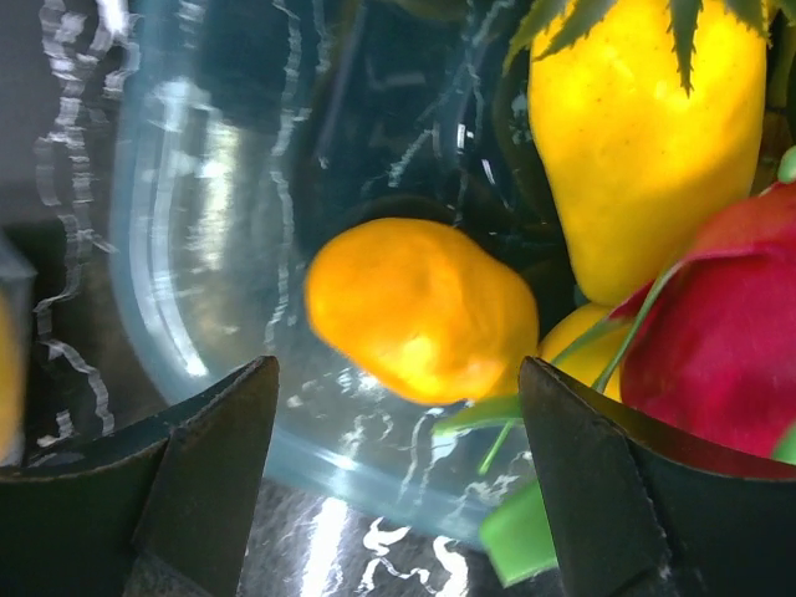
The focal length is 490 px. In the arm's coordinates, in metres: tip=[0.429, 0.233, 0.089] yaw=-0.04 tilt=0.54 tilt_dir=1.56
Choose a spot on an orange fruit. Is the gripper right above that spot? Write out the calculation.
Orange fruit: at (417, 307)
Going straight down, the gripper lands at: (398, 343)
Offset right in the picture: about 0.007 m
Offset up in the picture: about 0.012 m
Picture right, in the arm's axes = (cos(yaw), sin(yaw)) = (cos(-0.04), sin(-0.04)) = (0.999, -0.040)
Picture up, in the arm's axes = (-sin(yaw), cos(yaw)) = (0.040, 0.999)
Move = offset right * picture right + offset up * picture up = 0.007 * (0.999, -0.040) + 0.012 * (0.040, 0.999) = (0.007, 0.012) m
Goal = tip + move = (0.429, 0.233) + (0.007, 0.012) = (0.436, 0.245) m
Length of the move = sqrt(0.007^2 + 0.012^2) = 0.014 m
Lined up (within 0.02 m)? 0.014 < 0.02, so yes
